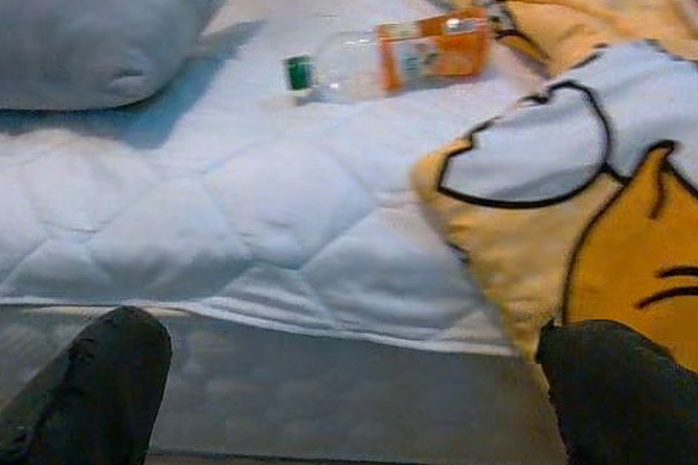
the bottle_width	2.1 in
the bottle end-to-end length	6.6 in
